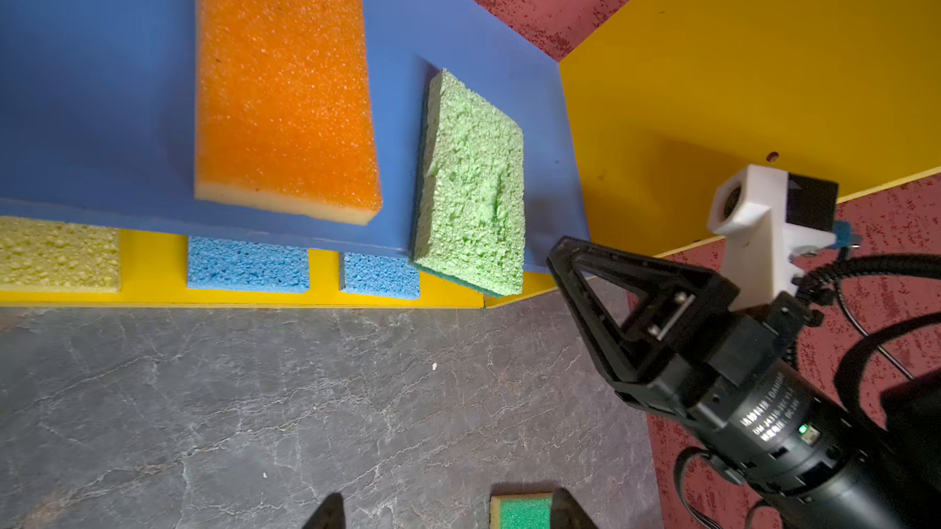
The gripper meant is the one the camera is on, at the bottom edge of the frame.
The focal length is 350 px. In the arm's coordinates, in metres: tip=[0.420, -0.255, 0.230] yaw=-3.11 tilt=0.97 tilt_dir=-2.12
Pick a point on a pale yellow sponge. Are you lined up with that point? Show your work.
Pale yellow sponge: pixel (83, 265)
Spot straight below the gripper: (264, 453)
Gap right in the picture ≈ -0.113 m
Gap up in the picture ≈ 0.101 m
Picture right, in the arm's axes = (cos(yaw), sin(yaw)) = (cos(-3.11), sin(-3.11)) = (-1.000, -0.032)
Picture up, in the arm's axes = (-sin(yaw), cos(yaw)) = (0.032, -1.000)
Move = gap right × picture right + gap up × picture up = -0.113 × (-1.000, -0.032) + 0.101 × (0.032, -1.000) = (0.116, -0.097) m
Goal = tip + move = (0.420, -0.255) + (0.116, -0.097) = (0.536, -0.352) m
Distance to move = √(0.116² + (-0.097)²) = 0.151 m
Lined up (within 0.02 m)? 0.151 ≥ 0.02, so no
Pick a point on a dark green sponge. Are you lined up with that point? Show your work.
Dark green sponge: pixel (520, 512)
Spot straight below the gripper: (264, 453)
Gap right in the picture ≈ 0.253 m
Gap up in the picture ≈ -0.066 m
Picture right, in the arm's axes = (cos(yaw), sin(yaw)) = (cos(-3.11), sin(-3.11)) = (-1.000, -0.032)
Picture up, in the arm's axes = (-sin(yaw), cos(yaw)) = (0.032, -1.000)
Move = gap right × picture right + gap up × picture up = 0.253 × (-1.000, -0.032) + (-0.066) × (0.032, -1.000) = (-0.255, 0.058) m
Goal = tip + move = (0.420, -0.255) + (-0.255, 0.058) = (0.165, -0.197) m
Distance to move = √((-0.255)² + 0.058²) = 0.262 m
Lined up (within 0.02 m)? 0.262 ≥ 0.02, so no
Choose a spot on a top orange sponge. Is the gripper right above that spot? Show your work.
Top orange sponge: pixel (285, 134)
Spot straight below the gripper: (264, 453)
Gap right in the picture ≈ -0.044 m (as if seen from straight overhead; perspective puts the point's pixel right of the landing spot)
Gap up in the picture ≈ 0.124 m
Picture right, in the arm's axes = (cos(yaw), sin(yaw)) = (cos(-3.11), sin(-3.11)) = (-1.000, -0.032)
Picture up, in the arm's axes = (-sin(yaw), cos(yaw)) = (0.032, -1.000)
Move = gap right × picture right + gap up × picture up = -0.044 × (-1.000, -0.032) + 0.124 × (0.032, -1.000) = (0.048, -0.123) m
Goal = tip + move = (0.420, -0.255) + (0.048, -0.123) = (0.468, -0.378) m
Distance to move = √(0.048² + (-0.123)²) = 0.132 m
Lined up (within 0.02 m)? 0.132 ≥ 0.02, so no
